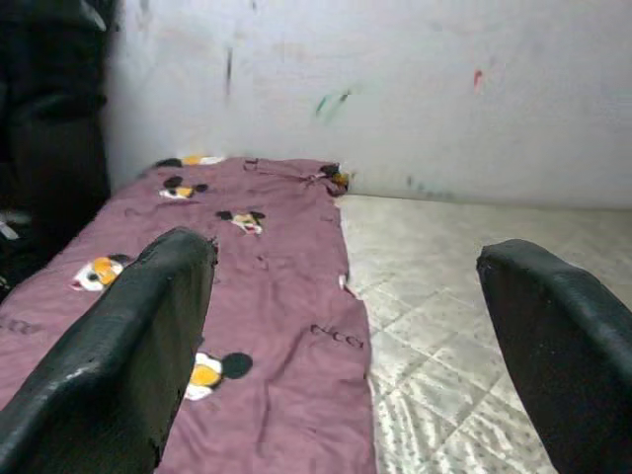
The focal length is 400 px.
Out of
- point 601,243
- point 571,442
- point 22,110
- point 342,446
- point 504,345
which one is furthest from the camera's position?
point 601,243

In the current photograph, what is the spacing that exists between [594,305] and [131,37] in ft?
4.29

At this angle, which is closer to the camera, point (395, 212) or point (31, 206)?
point (31, 206)

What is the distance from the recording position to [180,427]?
0.49 m

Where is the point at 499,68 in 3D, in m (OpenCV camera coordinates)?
(0.527, -0.473, 1.151)

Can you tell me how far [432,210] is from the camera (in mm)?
1217

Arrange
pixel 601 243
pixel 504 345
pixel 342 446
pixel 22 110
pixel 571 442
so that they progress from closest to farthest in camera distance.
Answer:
pixel 571 442
pixel 504 345
pixel 342 446
pixel 22 110
pixel 601 243

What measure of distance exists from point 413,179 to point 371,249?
423 millimetres

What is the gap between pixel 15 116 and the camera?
837 mm

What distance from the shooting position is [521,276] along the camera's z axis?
0.08m

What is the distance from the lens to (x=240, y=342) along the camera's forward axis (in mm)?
627

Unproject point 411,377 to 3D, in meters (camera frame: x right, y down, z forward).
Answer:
(0.144, 0.219, 0.607)

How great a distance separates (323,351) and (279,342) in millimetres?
69

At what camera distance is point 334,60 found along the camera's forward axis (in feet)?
3.75

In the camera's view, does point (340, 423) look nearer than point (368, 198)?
Yes

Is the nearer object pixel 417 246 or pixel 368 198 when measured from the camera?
pixel 417 246

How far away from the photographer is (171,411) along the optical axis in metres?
0.08

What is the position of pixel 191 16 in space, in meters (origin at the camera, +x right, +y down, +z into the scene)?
(-0.340, -0.590, 1.091)

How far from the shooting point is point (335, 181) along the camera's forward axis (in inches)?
48.03

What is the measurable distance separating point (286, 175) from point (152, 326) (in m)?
1.16

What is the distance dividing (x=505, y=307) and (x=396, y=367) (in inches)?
22.57

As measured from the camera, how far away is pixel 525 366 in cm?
8.2

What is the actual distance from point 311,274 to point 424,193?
65.1 centimetres
